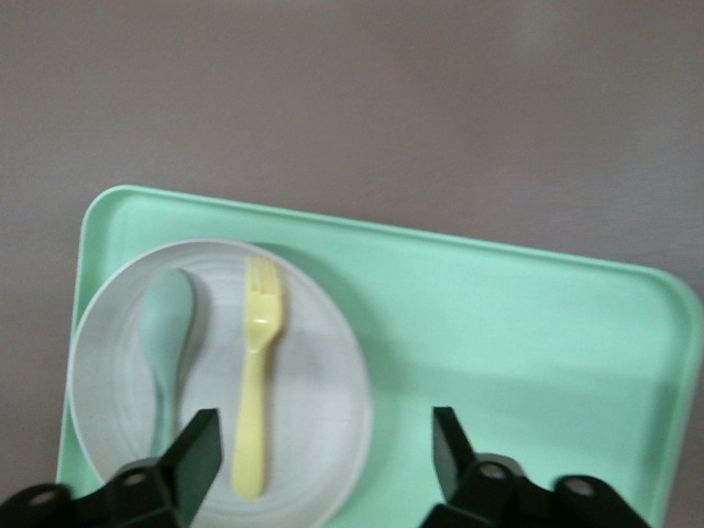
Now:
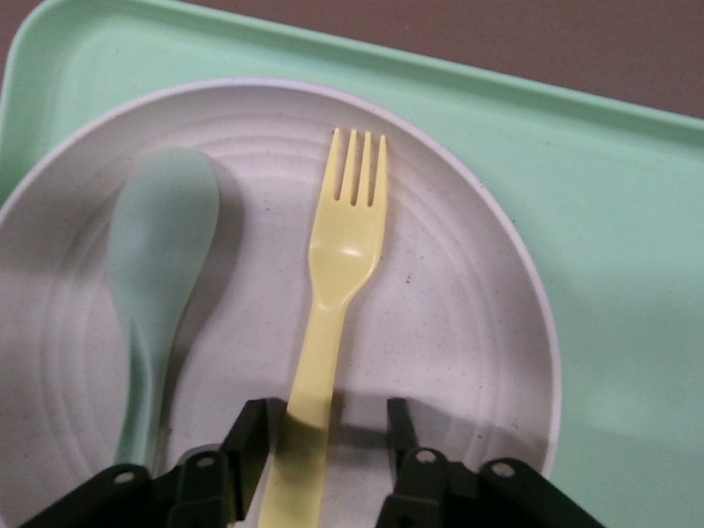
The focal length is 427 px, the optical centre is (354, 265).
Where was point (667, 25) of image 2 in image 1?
[433, 175]
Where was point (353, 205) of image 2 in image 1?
[262, 294]
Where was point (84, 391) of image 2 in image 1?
[132, 403]
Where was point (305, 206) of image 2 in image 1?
[241, 293]
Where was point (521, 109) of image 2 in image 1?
[354, 230]
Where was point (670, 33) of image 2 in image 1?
[435, 180]
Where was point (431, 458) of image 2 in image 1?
on the gripper
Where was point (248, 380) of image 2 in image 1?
[219, 393]
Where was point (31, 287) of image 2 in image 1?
[101, 349]
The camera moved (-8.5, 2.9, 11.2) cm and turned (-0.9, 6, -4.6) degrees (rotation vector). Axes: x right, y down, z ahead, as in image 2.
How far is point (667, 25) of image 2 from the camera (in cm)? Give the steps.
Match in image 1: (433, 175)
Lens distortion: small
Corrected for the turn = (433, 175) rotated by (0.9, -6, 4.6) degrees = (395, 174)
Parallax in x = 395 − 667 = -272 px
Pixels from centre = 395 − 354 = 41 px
Depth = (focal length × move right − pixels from centre × move ahead) / parallax = (427 × (-8.5) − 41 × 11.2) / (-272) = (-3629.5 − 459.2) / (-272) = -4088.7 / (-272) = 15.0 cm
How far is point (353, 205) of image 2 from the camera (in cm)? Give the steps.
Match in image 1: (262, 294)
Lens distortion: small
Corrected for the turn = (262, 294) rotated by (0.9, -6, 4.6) degrees = (212, 279)
Parallax in x = 212 − 353 = -141 px
Pixels from centre = 212 − 354 = -142 px
Depth = (focal length × move right − pixels from centre × move ahead) / parallax = (427 × (-8.5) − (-142) × 11.2) / (-141) = (-3629.5 − (-1590.4)) / (-141) = -2039.1 / (-141) = 14.5 cm
